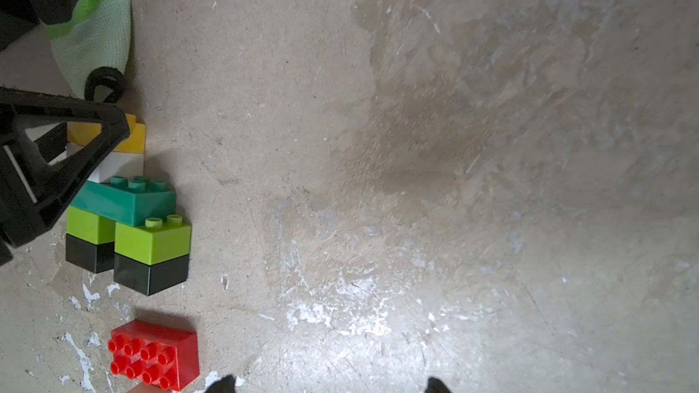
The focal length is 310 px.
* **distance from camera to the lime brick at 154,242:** 0.191 metres.
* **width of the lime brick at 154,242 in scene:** 0.027 metres.
